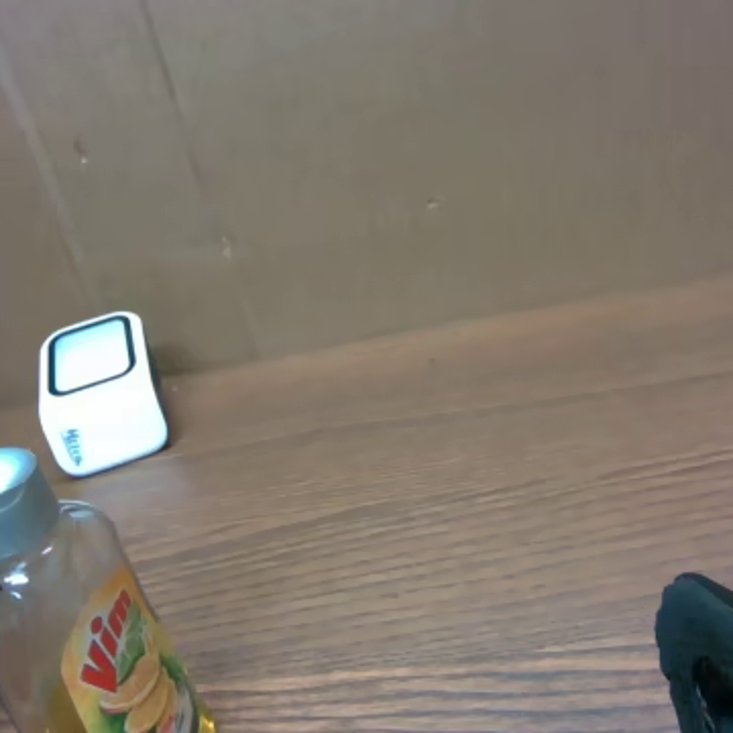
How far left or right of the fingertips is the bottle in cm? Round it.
left: 9
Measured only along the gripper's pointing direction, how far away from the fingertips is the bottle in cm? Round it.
9
